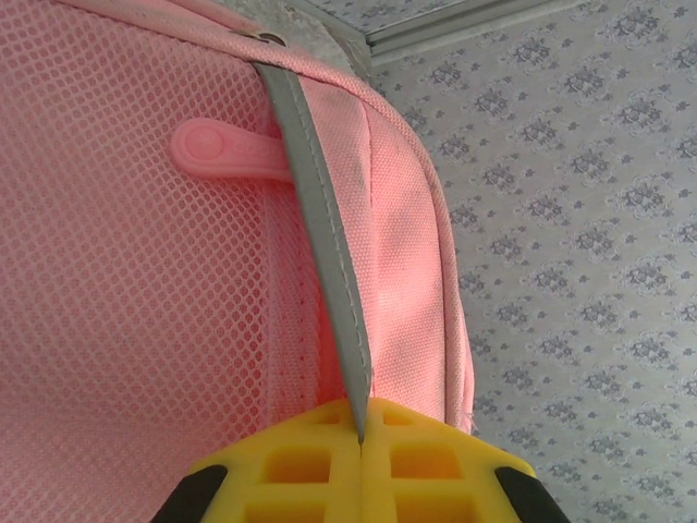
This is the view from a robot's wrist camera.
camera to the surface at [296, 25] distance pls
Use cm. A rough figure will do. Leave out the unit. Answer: 48
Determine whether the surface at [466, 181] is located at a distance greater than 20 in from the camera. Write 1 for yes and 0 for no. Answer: 1
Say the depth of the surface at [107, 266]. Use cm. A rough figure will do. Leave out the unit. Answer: 9
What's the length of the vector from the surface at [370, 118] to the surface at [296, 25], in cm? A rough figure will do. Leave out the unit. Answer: 44
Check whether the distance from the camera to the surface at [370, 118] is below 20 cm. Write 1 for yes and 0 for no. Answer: 1
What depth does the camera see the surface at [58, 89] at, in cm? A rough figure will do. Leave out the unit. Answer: 9
